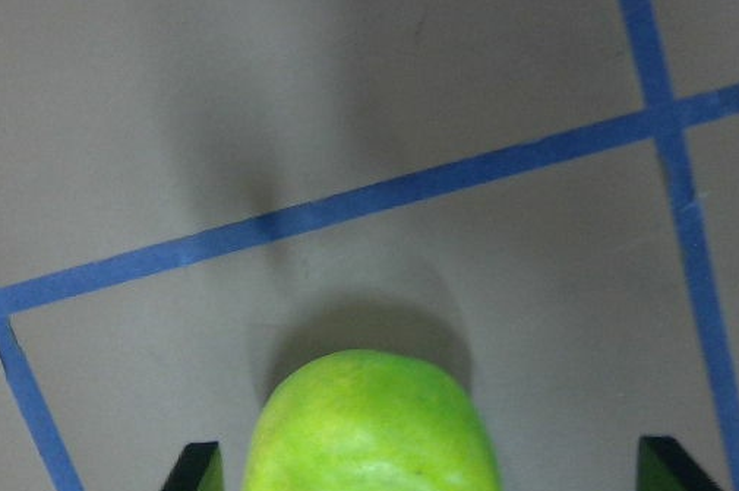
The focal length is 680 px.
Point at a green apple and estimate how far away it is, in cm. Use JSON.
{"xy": [373, 465], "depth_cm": 18.2}
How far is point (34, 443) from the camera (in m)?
0.224
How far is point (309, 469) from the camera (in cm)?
18.4
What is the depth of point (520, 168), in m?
0.207
